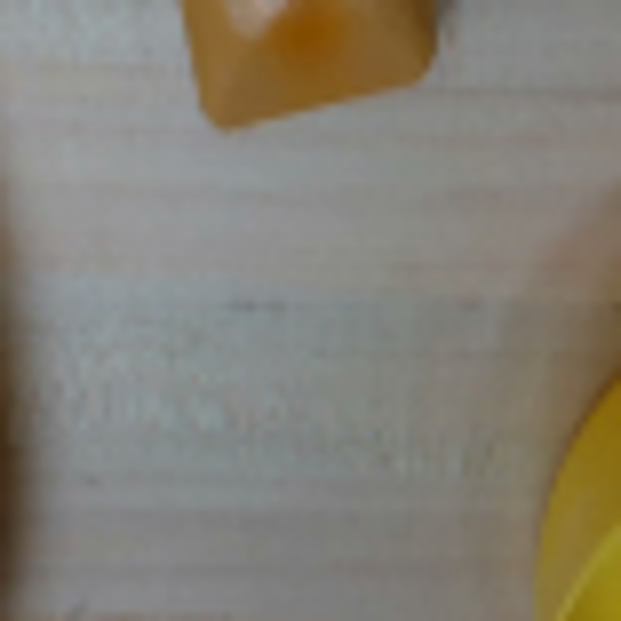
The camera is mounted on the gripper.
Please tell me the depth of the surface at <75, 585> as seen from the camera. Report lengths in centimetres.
25.4 cm
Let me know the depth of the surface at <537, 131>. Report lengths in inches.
8.2 in
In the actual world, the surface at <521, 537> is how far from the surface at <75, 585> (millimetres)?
114 mm
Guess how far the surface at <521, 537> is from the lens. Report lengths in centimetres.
24.2 cm
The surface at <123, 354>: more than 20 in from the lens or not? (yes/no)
no
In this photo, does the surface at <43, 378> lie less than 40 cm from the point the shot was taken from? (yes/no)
yes
